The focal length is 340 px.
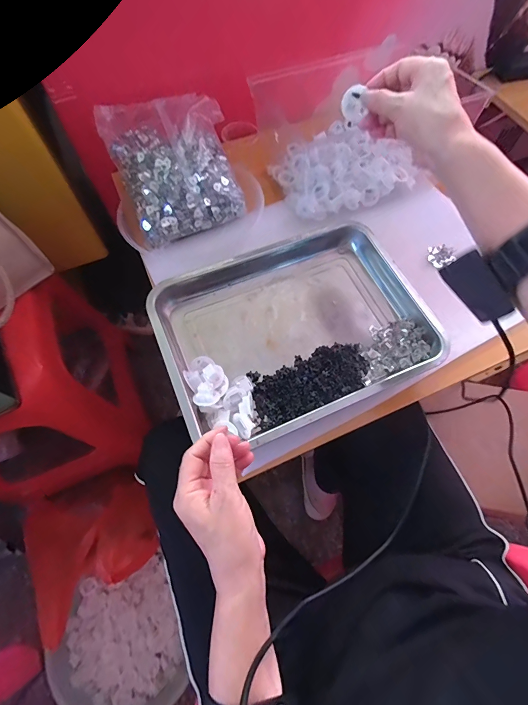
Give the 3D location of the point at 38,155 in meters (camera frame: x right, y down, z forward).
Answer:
(-0.402, -0.349, 0.601)

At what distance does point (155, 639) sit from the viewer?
776 millimetres

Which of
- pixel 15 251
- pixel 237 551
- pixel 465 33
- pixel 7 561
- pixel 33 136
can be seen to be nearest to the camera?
pixel 237 551

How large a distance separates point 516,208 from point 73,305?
0.911 m

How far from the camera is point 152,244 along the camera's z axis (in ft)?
1.849

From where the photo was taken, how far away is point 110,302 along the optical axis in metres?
1.086

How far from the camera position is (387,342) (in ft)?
1.644

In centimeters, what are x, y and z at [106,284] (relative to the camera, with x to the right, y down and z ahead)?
(-49.9, -21.5, 106.8)

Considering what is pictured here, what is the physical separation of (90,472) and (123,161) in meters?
0.719

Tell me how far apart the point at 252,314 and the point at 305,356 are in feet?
0.345

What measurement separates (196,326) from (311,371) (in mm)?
181

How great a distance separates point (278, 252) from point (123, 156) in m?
0.305

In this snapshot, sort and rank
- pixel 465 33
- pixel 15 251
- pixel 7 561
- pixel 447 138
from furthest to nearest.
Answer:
pixel 7 561 → pixel 465 33 → pixel 15 251 → pixel 447 138

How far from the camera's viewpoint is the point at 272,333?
1.650 ft

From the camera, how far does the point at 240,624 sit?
0.896ft

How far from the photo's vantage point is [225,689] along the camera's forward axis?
0.261 meters

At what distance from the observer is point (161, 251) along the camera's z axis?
1.862ft

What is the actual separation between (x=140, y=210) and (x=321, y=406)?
0.422 meters

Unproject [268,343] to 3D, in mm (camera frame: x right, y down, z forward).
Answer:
(6, -14, 499)

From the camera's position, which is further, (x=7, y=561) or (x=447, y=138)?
(x=7, y=561)

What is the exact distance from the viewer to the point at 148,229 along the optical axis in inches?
21.87

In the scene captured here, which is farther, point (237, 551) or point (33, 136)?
point (33, 136)

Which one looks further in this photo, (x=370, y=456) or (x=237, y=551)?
(x=370, y=456)
